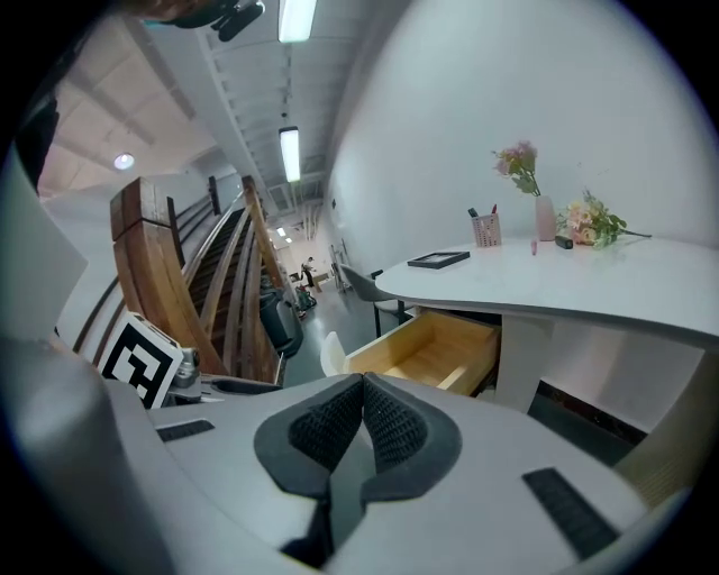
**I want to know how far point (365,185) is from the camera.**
63.9in.

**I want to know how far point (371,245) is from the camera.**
81.1in.

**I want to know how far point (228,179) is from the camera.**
130.1in.

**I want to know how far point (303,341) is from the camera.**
81.3in.

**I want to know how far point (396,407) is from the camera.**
3.0in.

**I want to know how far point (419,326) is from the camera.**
18.7in.

